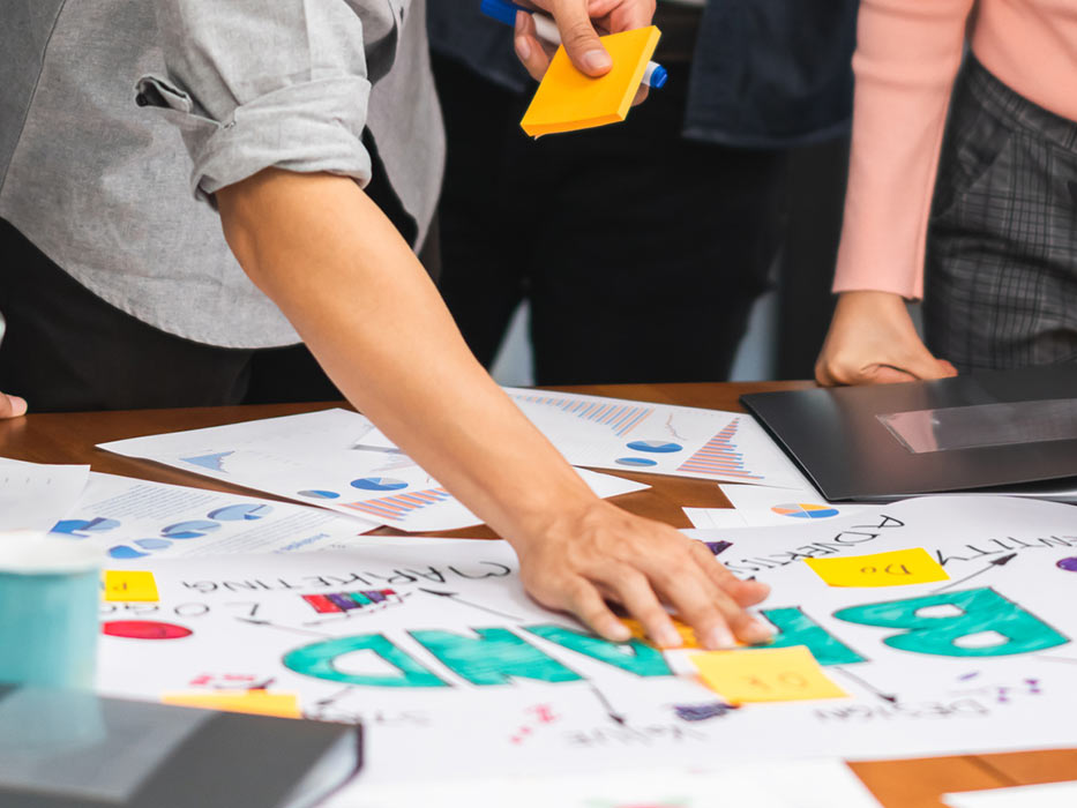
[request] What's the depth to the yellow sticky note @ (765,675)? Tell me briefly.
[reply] The depth of the yellow sticky note @ (765,675) is 0.99 meters.
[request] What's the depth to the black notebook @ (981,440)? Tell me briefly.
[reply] The depth of the black notebook @ (981,440) is 1.31 meters.
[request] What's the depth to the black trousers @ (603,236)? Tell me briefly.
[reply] The depth of the black trousers @ (603,236) is 1.87 meters.
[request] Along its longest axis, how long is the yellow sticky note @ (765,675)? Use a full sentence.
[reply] In the real world, the longest dimension of the yellow sticky note @ (765,675) is about 0.08 meters.
